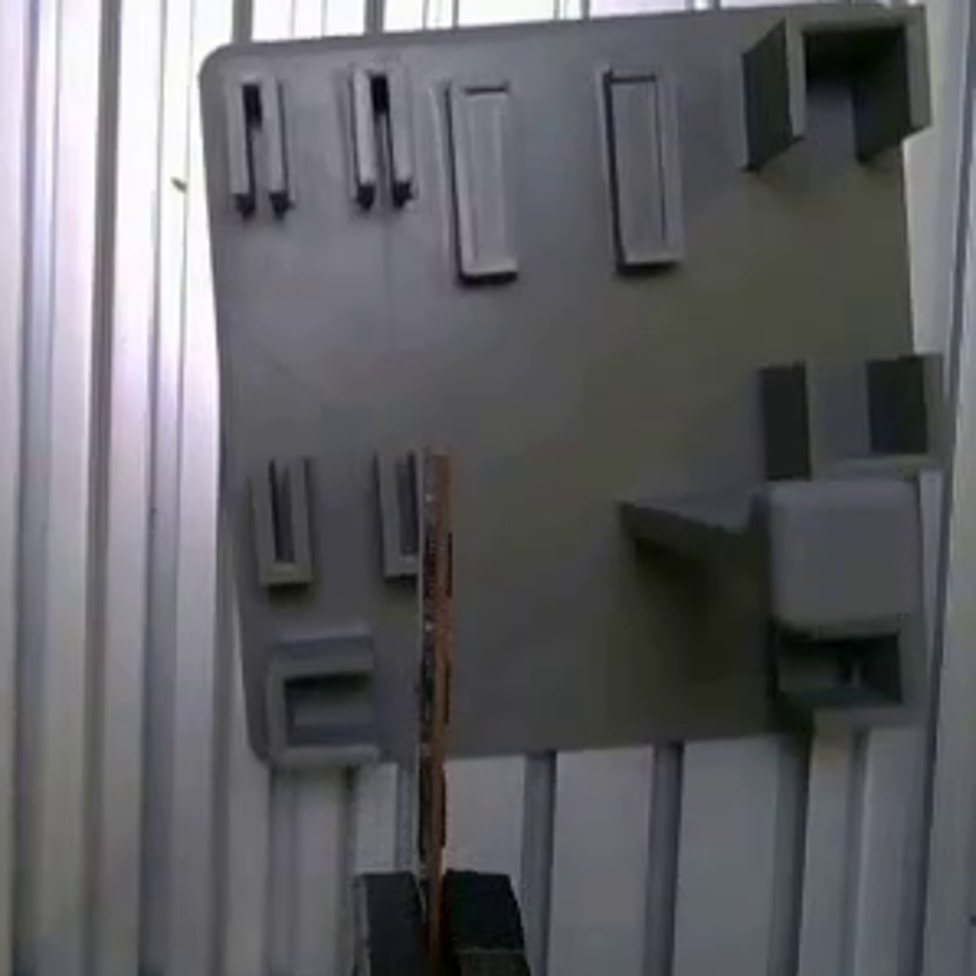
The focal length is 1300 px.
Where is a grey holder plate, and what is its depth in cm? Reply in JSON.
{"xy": [528, 253], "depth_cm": 38.2}
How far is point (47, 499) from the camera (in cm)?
39.5
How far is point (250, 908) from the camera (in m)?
0.400
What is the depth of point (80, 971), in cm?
40.2
